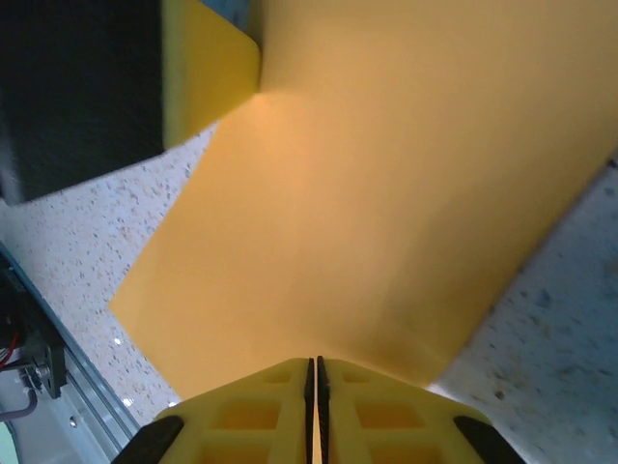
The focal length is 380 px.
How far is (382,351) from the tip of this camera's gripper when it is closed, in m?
0.023

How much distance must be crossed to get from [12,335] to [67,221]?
0.560ft

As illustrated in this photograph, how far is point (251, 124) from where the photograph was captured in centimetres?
11.9

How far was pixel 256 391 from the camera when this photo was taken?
72mm

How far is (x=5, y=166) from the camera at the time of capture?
7.5 cm

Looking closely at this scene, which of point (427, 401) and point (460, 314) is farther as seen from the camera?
point (460, 314)

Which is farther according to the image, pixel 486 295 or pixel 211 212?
pixel 211 212

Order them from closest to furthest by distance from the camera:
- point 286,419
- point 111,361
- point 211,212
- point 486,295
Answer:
point 286,419 < point 486,295 < point 211,212 < point 111,361

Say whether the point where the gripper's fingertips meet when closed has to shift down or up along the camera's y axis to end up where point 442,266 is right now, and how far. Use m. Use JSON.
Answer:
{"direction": "up", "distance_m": 0.027}

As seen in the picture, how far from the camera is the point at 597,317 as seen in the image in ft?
0.234

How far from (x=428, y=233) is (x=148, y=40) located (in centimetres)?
7.3

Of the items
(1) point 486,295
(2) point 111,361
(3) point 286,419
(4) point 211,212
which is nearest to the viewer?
(3) point 286,419

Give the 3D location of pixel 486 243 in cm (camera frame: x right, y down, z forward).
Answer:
(3.8, 0.2, 8.1)

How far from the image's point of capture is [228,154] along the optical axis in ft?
0.423

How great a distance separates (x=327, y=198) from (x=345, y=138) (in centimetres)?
1.7

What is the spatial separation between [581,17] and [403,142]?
0.125ft

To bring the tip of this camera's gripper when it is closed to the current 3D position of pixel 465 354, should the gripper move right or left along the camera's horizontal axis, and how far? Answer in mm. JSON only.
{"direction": "right", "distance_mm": 36}

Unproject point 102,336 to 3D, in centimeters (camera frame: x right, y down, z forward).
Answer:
(-13.6, 6.6, 24.6)

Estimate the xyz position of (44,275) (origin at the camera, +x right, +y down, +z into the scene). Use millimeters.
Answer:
(-214, 31, 302)

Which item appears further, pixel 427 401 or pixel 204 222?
pixel 204 222

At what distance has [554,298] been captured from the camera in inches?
2.96

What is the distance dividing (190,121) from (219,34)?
0.022 metres

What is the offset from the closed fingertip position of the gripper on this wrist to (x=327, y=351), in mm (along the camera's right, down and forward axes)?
(4, 2, 27)

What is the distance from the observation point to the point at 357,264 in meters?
0.105

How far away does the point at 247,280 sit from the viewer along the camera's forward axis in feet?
0.455

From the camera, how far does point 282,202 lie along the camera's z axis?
0.388 feet

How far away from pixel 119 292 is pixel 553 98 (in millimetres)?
217
